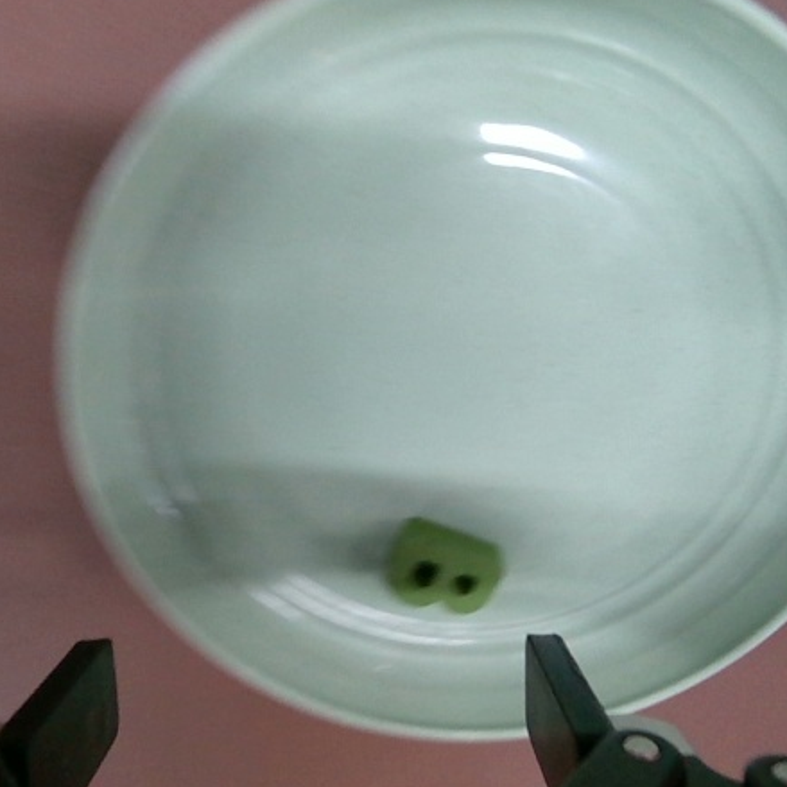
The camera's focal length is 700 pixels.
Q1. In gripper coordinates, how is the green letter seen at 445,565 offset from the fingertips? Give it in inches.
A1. right by 1.3 inches, then up by 0.3 inches, then forward by 1.3 inches

